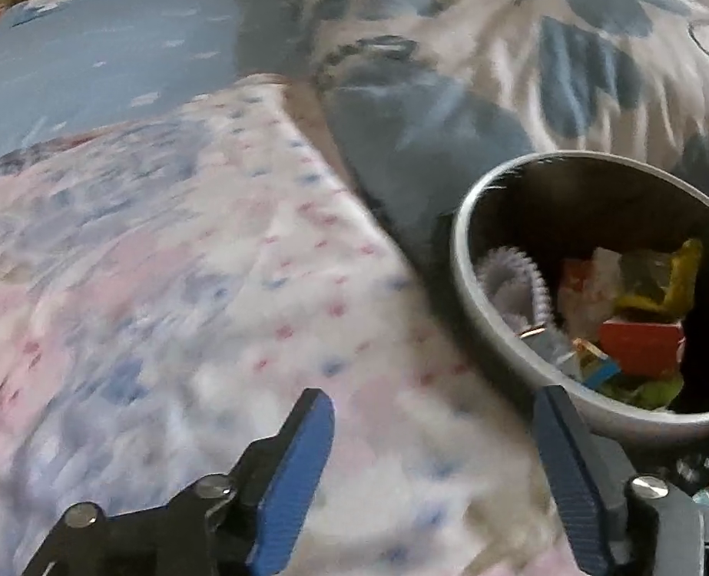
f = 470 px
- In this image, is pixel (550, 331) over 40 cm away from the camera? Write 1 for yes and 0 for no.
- 0
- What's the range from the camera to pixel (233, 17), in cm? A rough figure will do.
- It's about 84 cm away.
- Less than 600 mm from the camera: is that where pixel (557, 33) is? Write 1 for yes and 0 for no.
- 1
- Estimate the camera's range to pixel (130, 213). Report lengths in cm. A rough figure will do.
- About 29 cm from the camera.
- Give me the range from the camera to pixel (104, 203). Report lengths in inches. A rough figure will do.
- Roughly 12 in from the viewpoint.
